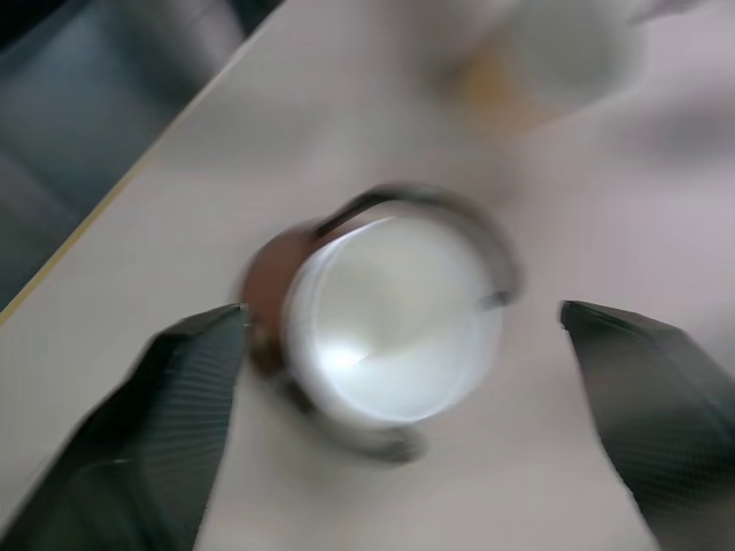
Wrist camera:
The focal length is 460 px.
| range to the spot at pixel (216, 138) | 25.6 cm |
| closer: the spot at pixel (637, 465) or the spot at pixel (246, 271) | the spot at pixel (637, 465) |
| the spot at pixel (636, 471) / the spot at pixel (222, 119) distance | 25.3 cm |
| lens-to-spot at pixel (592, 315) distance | 8.9 cm |
